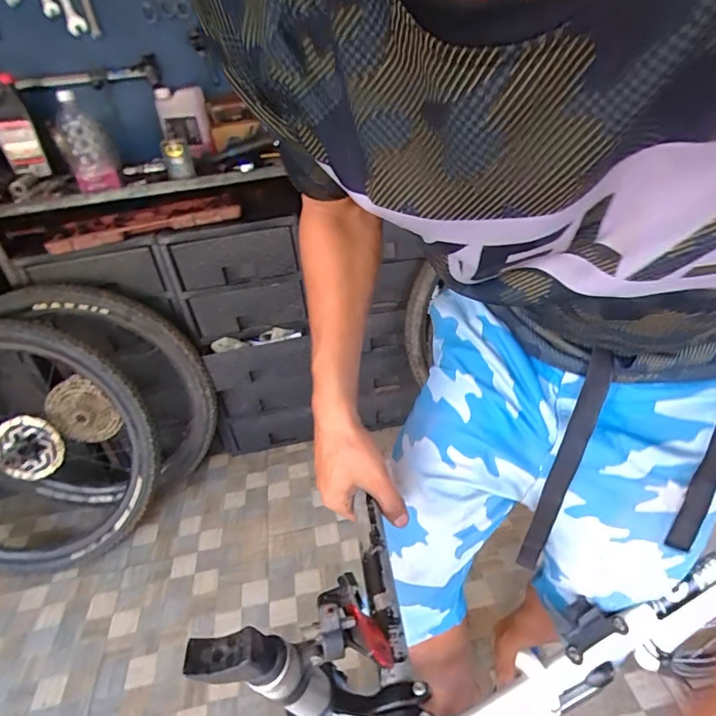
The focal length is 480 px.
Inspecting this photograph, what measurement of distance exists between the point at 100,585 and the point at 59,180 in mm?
1068

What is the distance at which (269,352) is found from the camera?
1.40 meters

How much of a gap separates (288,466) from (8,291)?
2.889 feet

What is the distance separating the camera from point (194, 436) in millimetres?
1412

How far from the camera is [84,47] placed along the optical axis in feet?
4.28

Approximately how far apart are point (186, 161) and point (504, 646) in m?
1.24

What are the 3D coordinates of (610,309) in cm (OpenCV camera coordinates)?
(15.4, -2.8, 29.2)

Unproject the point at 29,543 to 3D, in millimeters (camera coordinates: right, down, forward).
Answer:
(-959, 551, 1386)

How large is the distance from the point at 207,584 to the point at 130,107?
1391mm

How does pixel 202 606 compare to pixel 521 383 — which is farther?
pixel 202 606

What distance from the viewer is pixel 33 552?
1.26 metres

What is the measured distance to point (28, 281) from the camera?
4.093 ft

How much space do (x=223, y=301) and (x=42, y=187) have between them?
52.0cm

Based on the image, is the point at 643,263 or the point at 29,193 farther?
the point at 29,193

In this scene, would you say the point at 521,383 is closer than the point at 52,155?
Yes

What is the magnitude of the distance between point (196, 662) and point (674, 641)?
30.52 inches

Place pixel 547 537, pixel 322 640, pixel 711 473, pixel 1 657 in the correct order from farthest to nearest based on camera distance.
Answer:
pixel 1 657
pixel 547 537
pixel 711 473
pixel 322 640

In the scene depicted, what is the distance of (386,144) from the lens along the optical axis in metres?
0.23

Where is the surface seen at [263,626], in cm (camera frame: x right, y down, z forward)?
(-22.3, 63.9, 109.5)

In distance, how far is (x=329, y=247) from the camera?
48.1cm

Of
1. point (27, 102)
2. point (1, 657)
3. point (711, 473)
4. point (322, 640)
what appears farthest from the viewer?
point (27, 102)

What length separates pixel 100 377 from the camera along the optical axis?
1210 mm

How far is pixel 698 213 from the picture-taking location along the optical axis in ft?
0.66
